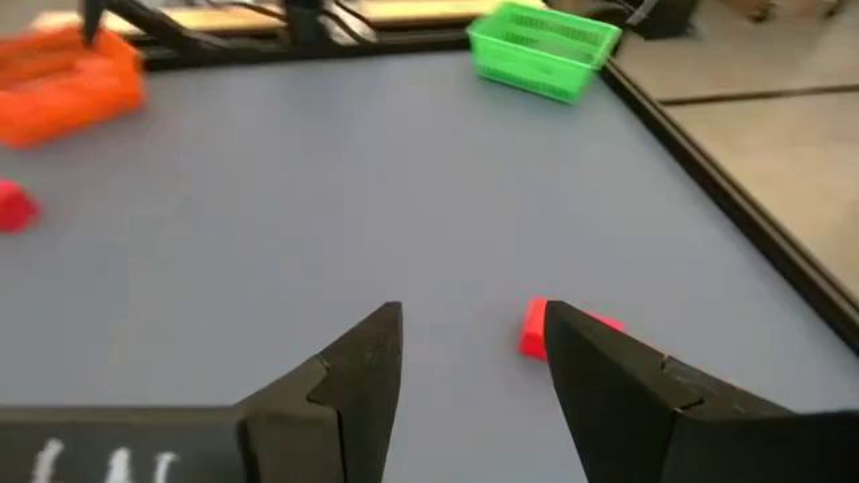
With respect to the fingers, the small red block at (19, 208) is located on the left.
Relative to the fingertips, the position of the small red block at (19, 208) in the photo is higher.
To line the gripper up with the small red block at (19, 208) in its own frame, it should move 33.7 centimetres to the left and 3.9 centimetres down.
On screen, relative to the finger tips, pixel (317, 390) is lower.
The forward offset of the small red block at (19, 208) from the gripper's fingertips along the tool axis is 23.3 centimetres.
